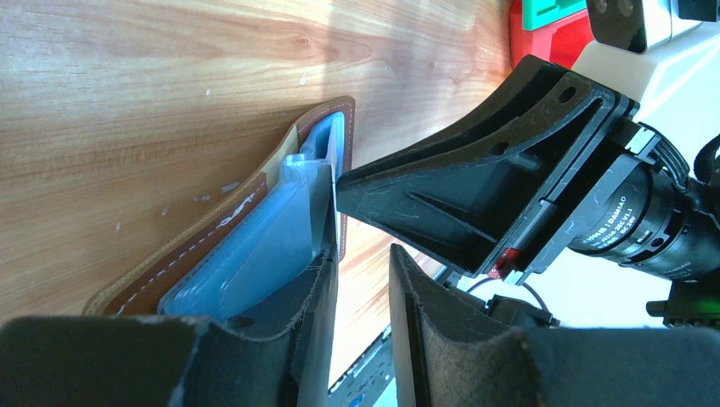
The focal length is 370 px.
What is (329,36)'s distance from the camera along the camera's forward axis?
0.519ft

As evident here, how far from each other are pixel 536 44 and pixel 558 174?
263 millimetres

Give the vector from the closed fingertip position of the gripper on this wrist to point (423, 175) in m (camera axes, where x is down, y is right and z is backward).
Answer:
(-0.032, 0.027, -0.015)

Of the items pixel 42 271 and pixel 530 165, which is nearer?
pixel 42 271

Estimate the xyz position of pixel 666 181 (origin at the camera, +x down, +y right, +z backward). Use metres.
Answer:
(-0.012, 0.145, -0.175)

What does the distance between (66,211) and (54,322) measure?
0.083 meters

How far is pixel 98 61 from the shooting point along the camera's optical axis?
0.091 meters

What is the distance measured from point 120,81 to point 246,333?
0.078m

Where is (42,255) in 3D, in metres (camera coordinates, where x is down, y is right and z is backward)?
(0.013, -0.086, -0.096)

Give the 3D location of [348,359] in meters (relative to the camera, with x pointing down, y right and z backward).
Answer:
(0.134, -0.016, -0.323)

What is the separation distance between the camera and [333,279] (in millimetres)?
112

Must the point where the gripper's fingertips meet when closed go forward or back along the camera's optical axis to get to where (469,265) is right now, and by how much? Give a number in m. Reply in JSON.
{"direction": "forward", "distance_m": 0.031}

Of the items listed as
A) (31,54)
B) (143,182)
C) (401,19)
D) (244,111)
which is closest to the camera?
(31,54)

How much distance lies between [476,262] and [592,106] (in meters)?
0.083

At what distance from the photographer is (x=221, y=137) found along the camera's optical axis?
13.0 cm

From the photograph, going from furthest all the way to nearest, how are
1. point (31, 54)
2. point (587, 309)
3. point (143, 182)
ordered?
point (587, 309), point (143, 182), point (31, 54)

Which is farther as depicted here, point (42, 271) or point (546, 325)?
point (546, 325)

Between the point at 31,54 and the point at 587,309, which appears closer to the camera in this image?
the point at 31,54

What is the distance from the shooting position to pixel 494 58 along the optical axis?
1.231 feet

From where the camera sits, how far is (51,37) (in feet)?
0.270

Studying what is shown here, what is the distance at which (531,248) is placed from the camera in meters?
0.171

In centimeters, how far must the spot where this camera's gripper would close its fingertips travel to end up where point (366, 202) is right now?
3.4

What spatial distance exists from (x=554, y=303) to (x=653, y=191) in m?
0.618

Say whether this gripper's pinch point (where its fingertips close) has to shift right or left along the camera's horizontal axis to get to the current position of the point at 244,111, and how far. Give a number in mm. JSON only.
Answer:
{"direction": "left", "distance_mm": 43}

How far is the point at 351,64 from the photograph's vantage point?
179mm

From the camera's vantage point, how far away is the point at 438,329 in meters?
0.067

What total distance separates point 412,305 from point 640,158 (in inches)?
4.62
